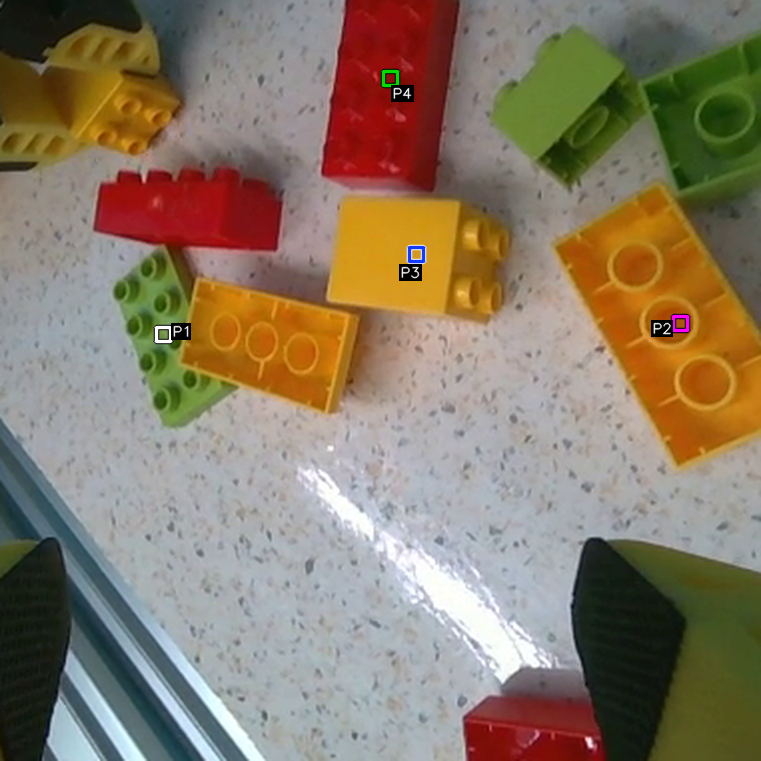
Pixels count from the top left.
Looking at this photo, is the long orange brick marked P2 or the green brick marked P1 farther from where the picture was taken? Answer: the green brick
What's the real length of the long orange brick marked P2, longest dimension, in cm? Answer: 6.1 cm
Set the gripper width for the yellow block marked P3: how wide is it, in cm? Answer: 3.1 cm
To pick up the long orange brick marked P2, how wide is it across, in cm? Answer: 3.1 cm
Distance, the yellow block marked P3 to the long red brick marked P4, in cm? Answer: 6.2 cm
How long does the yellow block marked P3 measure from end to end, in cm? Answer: 4.9 cm
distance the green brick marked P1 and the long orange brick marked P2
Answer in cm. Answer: 18.0 cm
